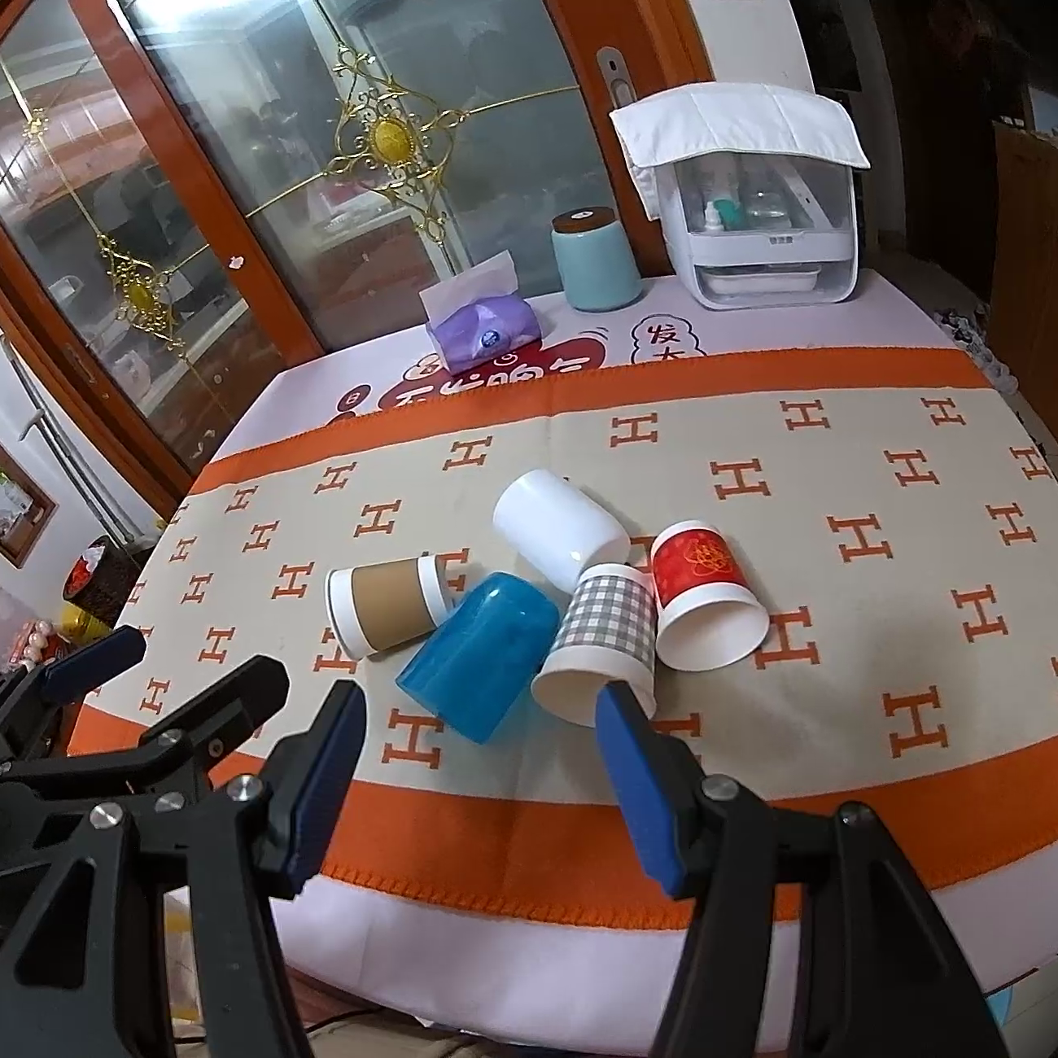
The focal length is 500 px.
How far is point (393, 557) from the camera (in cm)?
45.8
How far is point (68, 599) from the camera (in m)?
1.163
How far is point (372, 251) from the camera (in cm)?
72.6
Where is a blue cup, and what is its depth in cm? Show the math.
Location: (471, 670)
Opposite edges: (437, 715), (534, 587)
Apparent size = sqrt((534 - 437)^2 + (715 - 587)^2) = 161 px
Actual size ≈ 10.3 cm
Depth = focal length * actual size / apparent size = 500 * 10.3 / 161 = 32.0 cm
